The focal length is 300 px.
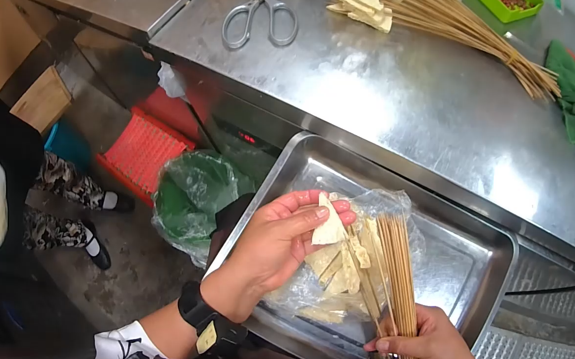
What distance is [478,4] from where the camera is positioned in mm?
422

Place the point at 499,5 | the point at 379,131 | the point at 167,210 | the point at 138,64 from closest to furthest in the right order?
the point at 379,131, the point at 499,5, the point at 167,210, the point at 138,64

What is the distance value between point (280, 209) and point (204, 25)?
318 millimetres

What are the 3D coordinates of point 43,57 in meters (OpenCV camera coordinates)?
(-1.482, -0.659, 1.267)

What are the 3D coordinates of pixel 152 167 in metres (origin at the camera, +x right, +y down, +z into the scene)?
(-0.420, -0.026, 0.880)

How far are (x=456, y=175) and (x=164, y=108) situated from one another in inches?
33.61

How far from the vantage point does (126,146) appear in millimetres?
913

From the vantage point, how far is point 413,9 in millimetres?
391

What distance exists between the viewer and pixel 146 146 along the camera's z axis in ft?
2.982

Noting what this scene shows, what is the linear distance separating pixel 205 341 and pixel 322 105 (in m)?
0.294

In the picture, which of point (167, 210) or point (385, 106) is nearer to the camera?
point (385, 106)

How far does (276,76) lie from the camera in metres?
0.379

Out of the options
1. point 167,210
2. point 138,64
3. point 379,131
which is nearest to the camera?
point 379,131

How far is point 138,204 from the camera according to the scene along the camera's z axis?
3.742 feet

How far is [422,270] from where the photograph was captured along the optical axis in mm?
400

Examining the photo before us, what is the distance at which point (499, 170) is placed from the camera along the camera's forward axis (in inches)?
12.35

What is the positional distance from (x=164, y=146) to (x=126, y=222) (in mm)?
477

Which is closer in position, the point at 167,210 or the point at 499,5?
the point at 499,5

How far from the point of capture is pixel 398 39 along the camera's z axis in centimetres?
39.0

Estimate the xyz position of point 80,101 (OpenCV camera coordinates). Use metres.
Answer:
(-1.103, -0.368, 1.292)

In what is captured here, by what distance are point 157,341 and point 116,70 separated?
1129 millimetres

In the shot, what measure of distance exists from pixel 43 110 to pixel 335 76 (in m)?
1.123
